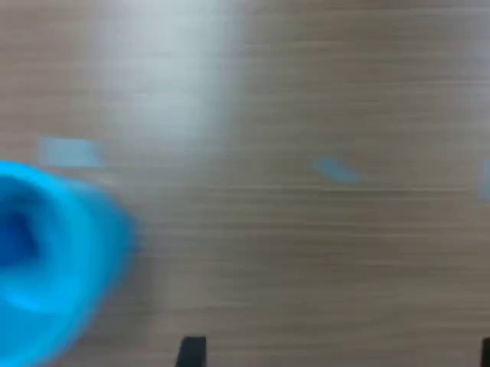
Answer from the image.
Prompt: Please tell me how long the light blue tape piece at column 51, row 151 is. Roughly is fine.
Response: 0.04 m

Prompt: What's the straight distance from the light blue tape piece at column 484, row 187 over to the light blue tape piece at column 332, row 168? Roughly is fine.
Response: 0.09 m

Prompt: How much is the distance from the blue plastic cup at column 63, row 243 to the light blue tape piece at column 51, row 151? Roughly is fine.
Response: 0.06 m

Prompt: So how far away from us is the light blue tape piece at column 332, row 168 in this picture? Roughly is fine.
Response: 0.28 m

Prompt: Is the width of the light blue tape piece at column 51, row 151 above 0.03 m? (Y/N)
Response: N

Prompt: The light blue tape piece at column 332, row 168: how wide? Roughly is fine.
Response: 0.01 m

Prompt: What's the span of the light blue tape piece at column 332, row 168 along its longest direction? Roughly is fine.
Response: 0.03 m

